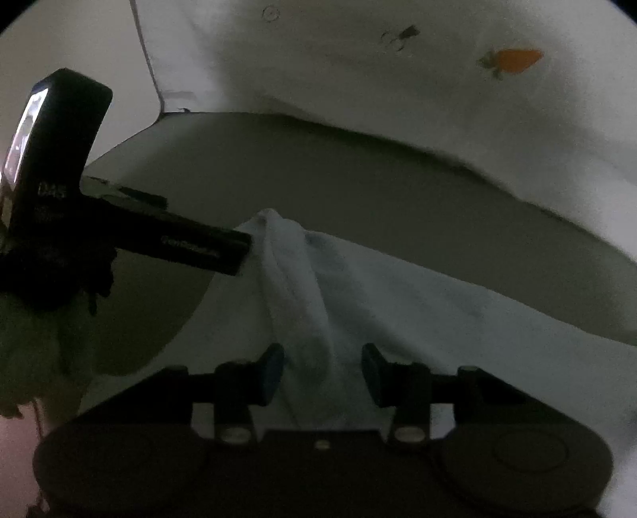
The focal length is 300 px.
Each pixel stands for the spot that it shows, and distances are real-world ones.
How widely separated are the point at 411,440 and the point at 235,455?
0.036 m

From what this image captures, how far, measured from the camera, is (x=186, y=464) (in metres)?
0.043

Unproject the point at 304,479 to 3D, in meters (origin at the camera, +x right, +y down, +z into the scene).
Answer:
(-0.003, 0.036, 0.044)

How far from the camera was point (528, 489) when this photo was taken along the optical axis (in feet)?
0.107

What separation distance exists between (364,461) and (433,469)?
14mm

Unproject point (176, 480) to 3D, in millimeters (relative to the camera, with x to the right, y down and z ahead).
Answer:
(-26, 36, 39)

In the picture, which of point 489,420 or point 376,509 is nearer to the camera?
point 376,509

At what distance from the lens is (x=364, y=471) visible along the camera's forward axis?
4.6 centimetres

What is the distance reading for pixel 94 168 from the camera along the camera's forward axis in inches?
16.54

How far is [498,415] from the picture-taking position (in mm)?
60

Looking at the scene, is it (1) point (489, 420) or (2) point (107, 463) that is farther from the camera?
(1) point (489, 420)

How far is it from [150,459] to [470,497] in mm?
59

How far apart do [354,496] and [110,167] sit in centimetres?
58.7

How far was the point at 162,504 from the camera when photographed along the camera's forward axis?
32mm

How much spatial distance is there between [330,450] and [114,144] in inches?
28.83

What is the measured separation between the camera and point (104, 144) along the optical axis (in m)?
0.475

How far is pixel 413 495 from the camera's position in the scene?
3.9 centimetres

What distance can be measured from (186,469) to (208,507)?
0.035 feet

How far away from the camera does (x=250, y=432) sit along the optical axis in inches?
2.26

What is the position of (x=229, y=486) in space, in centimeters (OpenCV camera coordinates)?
(-1.6, 3.6, 4.0)
